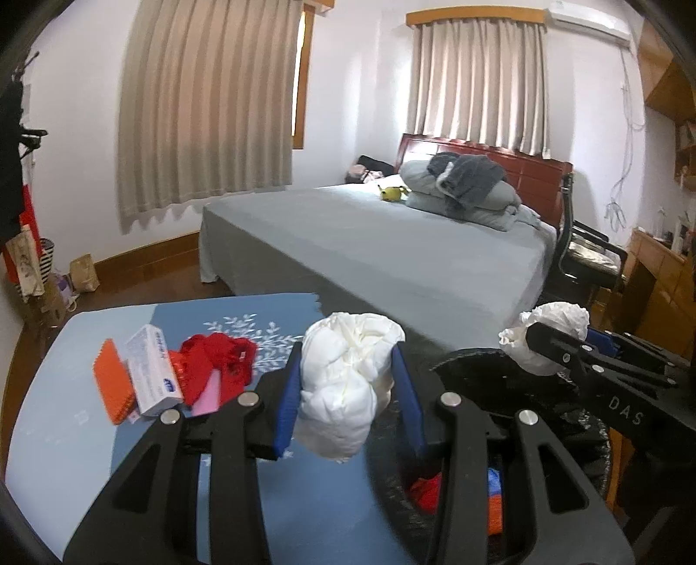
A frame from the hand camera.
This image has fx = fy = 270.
<question>In terms of distance from the camera, does the point at (258, 234) exceed the point at (498, 184)? True or false?</question>
<answer>false</answer>
<question>In terms of distance from the camera, does the point at (460, 274) exceed the point at (267, 357)? True or false?</question>
<answer>true</answer>
<question>In terms of distance from the camera, does the point at (402, 388) exceed the point at (354, 217)? True or false?</question>
<answer>false</answer>
<question>Distance of the point at (404, 179) relative to the point at (354, 217)?</question>
<answer>approx. 62.8cm</answer>
